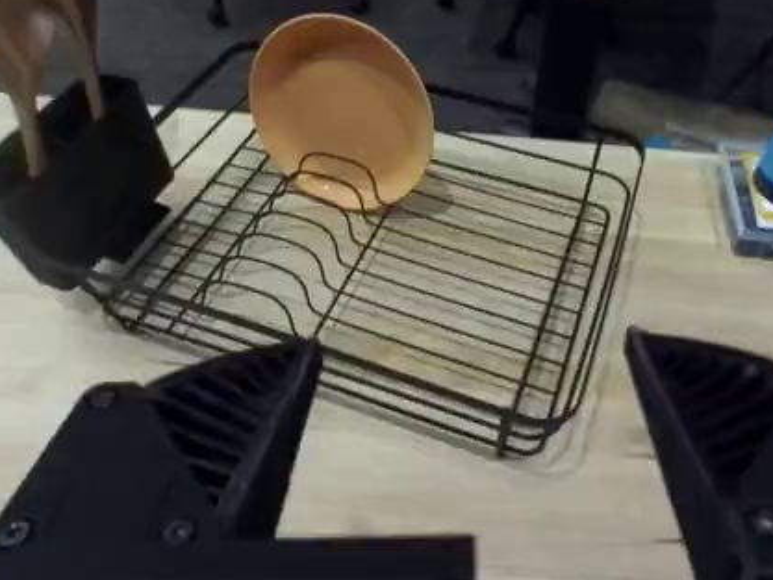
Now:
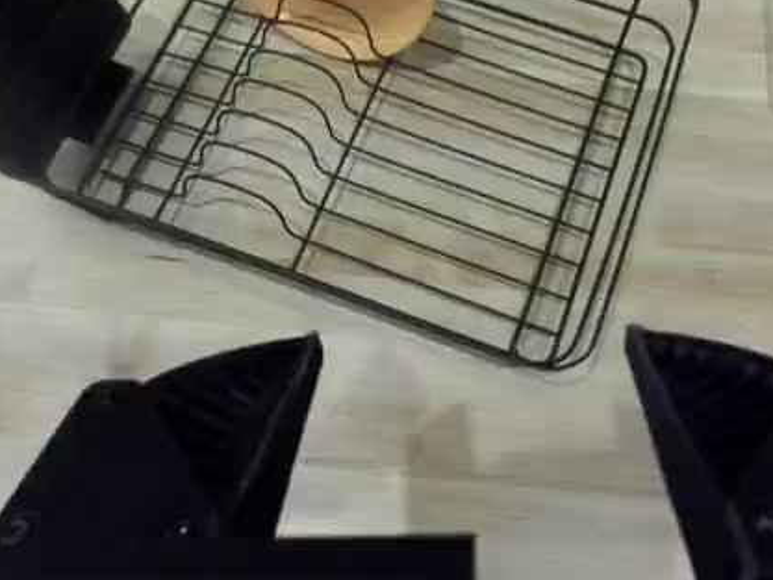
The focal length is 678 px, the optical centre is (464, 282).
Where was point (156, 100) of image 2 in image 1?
[187, 235]
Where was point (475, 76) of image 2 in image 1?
[465, 220]
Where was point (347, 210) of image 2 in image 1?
[350, 319]
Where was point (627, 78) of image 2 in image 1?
[594, 222]
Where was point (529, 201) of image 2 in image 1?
[516, 313]
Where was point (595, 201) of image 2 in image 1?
[574, 313]
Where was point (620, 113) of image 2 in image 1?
[590, 247]
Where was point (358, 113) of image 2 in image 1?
[363, 244]
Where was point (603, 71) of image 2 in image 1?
[574, 217]
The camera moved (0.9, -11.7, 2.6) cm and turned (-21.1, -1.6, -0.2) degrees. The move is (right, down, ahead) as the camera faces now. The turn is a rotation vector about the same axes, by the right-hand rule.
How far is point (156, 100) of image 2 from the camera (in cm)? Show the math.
Same point in image 1: (187, 235)
Lens distortion: small
Without the rotation = (187, 235) rotated by (21.1, 1.6, 0.2) degrees = (183, -34)
Parallax in y = -34 - 100 = -134 px
Pixels from centre = -34 - 282 = -316 px
Depth = (focal length · move down - pixels from centre · move ahead) / parallax = (678 · (-11.7) - (-316) · 2.6) / (-134) = (-7932.6 - (-821.6)) / (-134) = -7111 / (-134) = 53.1 cm
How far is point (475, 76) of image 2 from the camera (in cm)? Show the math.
Same point in image 1: (465, 220)
Lens distortion: small
Without the rotation = (465, 220) rotated by (21.1, 1.6, 0.2) degrees = (486, -54)
Parallax in y = -54 - 76 = -130 px
Pixels from centre = -54 - 282 = -336 px
Depth = (focal length · move down - pixels from centre · move ahead) / parallax = (678 · (-11.7) - (-336) · 2.6) / (-130) = (-7932.6 - (-873.6)) / (-130) = -7059 / (-130) = 54.3 cm
